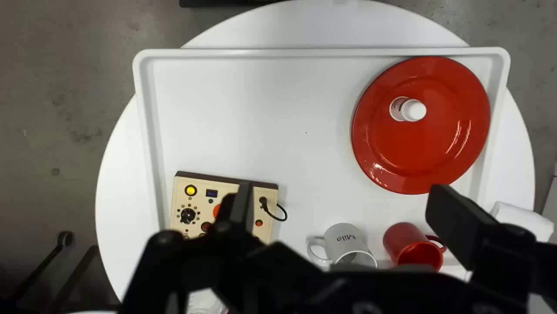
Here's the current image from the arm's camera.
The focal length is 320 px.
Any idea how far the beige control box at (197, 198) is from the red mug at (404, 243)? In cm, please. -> 41.1 centimetres
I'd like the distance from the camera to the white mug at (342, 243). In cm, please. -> 61.2 centimetres
